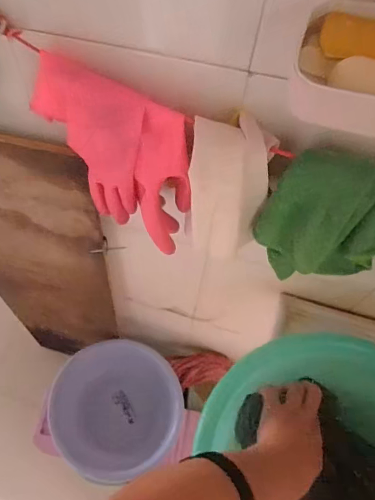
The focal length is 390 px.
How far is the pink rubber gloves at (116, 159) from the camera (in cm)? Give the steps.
Edges: (40, 50), (171, 253)
Actual size ≈ 26.9 cm
Size in the image = sqrt((171 - 40)^2 + (253 - 50)^2) = 242 px
Distance from the camera = focal length * actual size / size in the image = 390 * 26.9 / 242 = 43.4 cm
